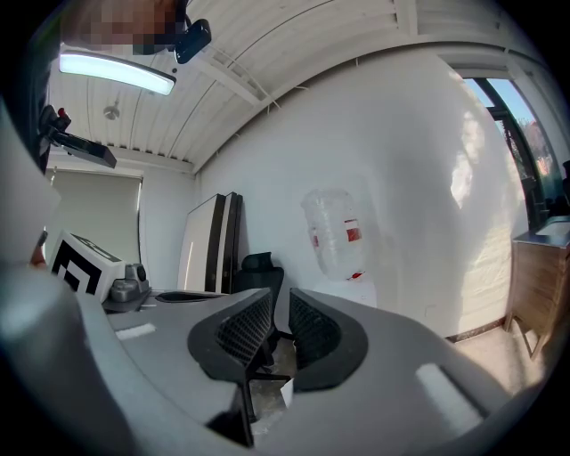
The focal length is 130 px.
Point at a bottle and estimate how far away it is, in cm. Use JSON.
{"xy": [334, 231], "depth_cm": 59.6}
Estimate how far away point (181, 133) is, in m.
1.50
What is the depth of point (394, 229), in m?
0.75
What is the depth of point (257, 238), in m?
1.41
